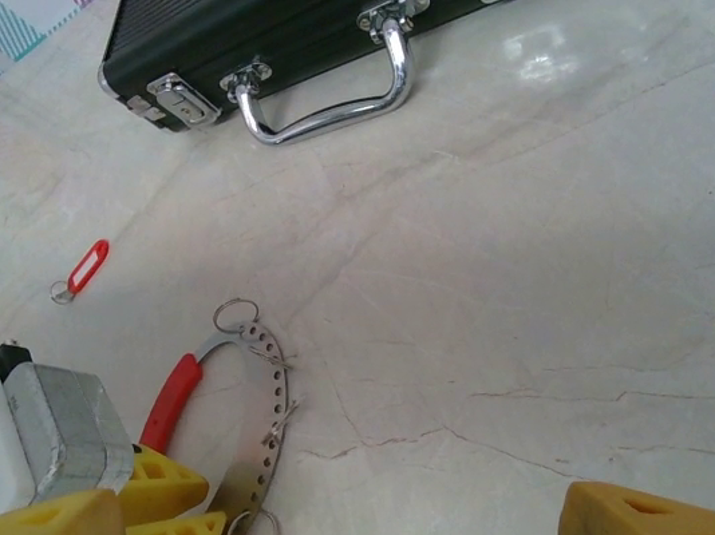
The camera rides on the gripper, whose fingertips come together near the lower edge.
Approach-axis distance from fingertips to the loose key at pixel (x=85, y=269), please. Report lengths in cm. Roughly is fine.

30 centimeters

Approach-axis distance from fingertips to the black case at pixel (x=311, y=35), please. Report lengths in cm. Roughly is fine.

23 centimeters

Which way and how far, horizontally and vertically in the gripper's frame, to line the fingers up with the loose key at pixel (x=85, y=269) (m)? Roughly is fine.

left 0.19 meters; down 0.07 meters

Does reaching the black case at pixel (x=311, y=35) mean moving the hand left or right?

left

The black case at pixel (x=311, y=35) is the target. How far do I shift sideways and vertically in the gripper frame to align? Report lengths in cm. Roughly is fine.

left 1 centimeter, then up 8 centimeters

